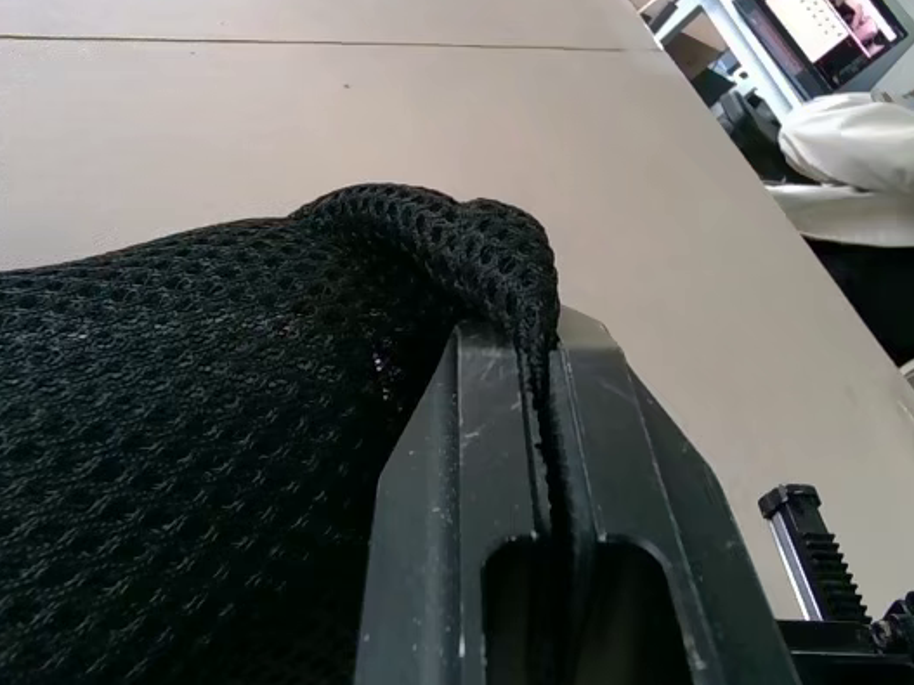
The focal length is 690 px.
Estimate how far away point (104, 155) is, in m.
0.17
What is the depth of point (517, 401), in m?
0.07
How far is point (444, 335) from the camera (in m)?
0.10
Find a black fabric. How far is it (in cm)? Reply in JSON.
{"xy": [150, 430], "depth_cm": 8.0}
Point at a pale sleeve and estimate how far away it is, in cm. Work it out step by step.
Pixel: (866, 144)
Edges: (881, 189), (891, 105)
Span in pixels = sqrt((891 - 881)^2 + (189 - 105)^2) = 85 px
True span ≈ 11.6 cm
Distance = focal length * true span / span in pixels = 690 * 11.6 / 85 = 94.2 cm
